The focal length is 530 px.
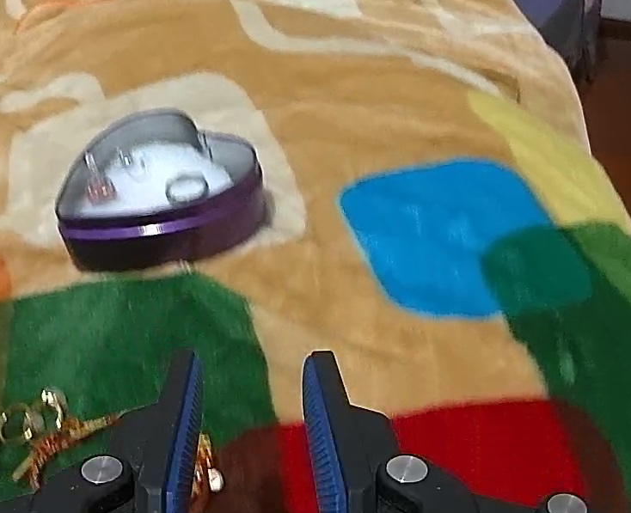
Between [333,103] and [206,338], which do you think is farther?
[333,103]

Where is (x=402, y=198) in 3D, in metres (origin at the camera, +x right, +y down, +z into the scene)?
(0.044, -0.029, 0.264)

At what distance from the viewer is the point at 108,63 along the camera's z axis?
0.35 meters

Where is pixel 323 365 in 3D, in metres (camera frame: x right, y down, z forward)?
(0.002, 0.023, 0.113)

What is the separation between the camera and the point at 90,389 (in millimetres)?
197

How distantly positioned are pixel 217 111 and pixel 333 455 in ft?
0.91

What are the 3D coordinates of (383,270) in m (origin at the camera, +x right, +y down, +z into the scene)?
(0.030, 0.006, 0.233)

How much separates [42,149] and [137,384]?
0.19 metres

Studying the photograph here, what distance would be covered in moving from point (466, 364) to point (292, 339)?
0.222 ft

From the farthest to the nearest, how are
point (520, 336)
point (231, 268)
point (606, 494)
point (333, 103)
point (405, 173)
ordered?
point (333, 103), point (405, 173), point (231, 268), point (520, 336), point (606, 494)

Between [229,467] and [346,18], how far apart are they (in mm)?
520

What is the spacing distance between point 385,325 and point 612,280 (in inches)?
4.84

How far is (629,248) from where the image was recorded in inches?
9.95

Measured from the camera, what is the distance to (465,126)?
11.68 inches

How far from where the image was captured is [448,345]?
0.20m

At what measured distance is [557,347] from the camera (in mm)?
205

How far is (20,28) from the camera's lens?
0.52 meters

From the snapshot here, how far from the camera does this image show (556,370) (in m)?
0.20

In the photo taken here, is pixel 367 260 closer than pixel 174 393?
No

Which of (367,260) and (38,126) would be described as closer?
(367,260)

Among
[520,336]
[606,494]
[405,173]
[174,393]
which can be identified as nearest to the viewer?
[174,393]

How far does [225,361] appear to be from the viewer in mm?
202

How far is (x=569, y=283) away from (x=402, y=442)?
0.382 ft
